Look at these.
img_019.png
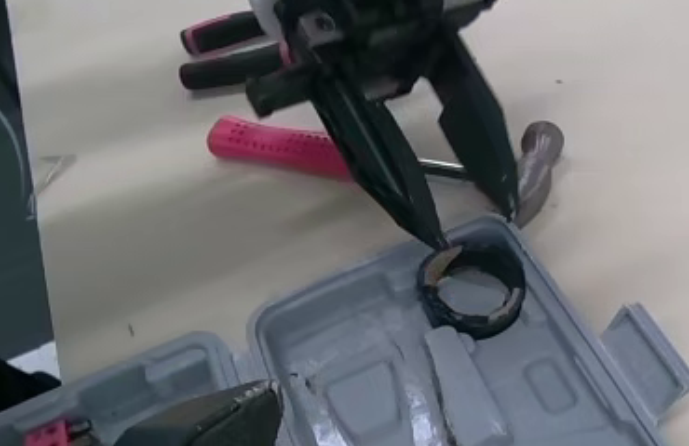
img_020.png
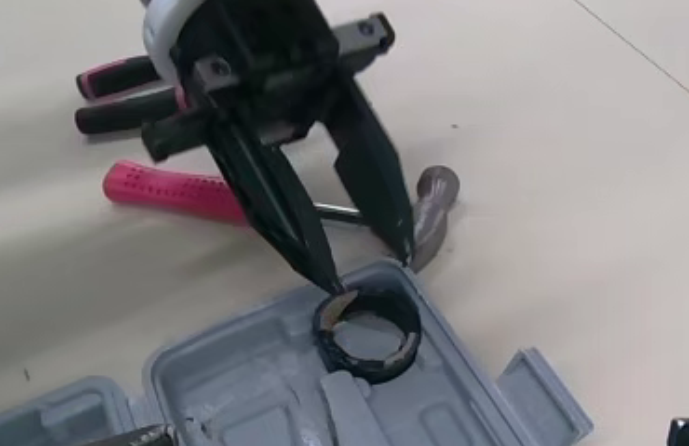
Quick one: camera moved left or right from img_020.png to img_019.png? left
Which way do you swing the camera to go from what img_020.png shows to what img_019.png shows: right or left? left
